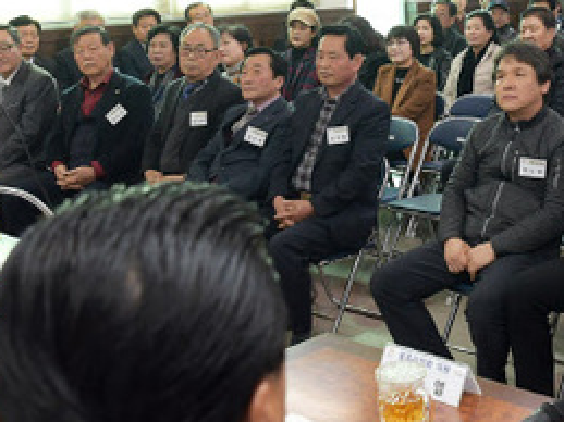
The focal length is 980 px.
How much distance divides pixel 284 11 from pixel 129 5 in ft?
5.34

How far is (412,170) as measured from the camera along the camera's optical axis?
17.2 ft

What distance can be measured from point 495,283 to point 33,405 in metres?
2.80

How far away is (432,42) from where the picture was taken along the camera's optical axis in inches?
308

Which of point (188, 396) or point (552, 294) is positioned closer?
point (188, 396)

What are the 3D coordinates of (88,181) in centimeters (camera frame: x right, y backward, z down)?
(-100, -542, -16)

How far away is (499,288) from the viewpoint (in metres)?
3.29

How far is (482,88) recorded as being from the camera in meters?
6.69

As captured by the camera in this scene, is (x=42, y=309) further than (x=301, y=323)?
No

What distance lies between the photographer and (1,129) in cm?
581

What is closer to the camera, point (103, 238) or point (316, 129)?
point (103, 238)

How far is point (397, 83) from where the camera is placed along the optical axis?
258 inches

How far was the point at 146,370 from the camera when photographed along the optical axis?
2.06 ft

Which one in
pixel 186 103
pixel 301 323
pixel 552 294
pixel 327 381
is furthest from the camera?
pixel 186 103

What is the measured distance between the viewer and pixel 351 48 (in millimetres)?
4462

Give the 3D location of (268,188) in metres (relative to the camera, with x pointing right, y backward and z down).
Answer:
(-0.05, -4.55, -0.11)

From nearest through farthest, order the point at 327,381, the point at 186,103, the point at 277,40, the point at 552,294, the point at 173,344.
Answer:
the point at 173,344 < the point at 327,381 < the point at 552,294 < the point at 186,103 < the point at 277,40

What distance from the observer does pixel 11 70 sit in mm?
5847

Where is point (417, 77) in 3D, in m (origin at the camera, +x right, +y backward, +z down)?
(0.83, -5.98, -0.83)

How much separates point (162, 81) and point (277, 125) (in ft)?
6.54

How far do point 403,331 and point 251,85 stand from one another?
1.51 metres

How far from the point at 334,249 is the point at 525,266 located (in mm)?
1019

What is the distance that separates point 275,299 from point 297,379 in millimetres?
1574
